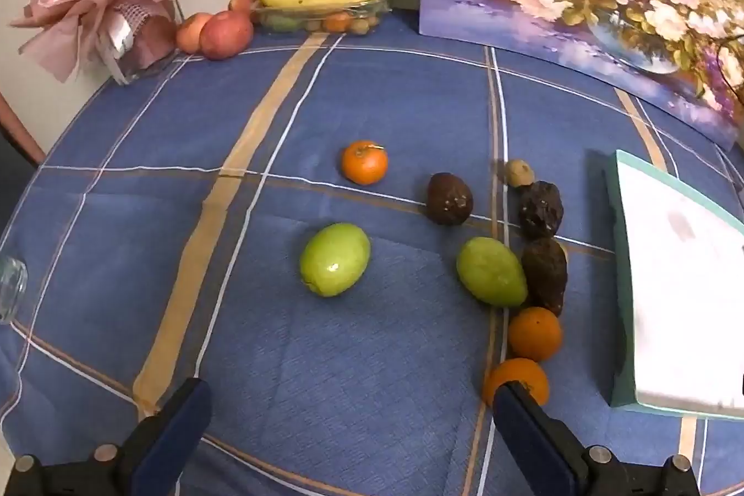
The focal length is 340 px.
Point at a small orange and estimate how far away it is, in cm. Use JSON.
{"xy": [364, 161], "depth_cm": 23.8}
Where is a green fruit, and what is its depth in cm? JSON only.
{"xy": [336, 255], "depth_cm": 20.3}
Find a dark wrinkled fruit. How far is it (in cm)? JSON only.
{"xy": [449, 197], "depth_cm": 21.9}
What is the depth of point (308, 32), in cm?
37.3
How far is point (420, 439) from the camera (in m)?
0.183
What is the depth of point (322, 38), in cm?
36.2
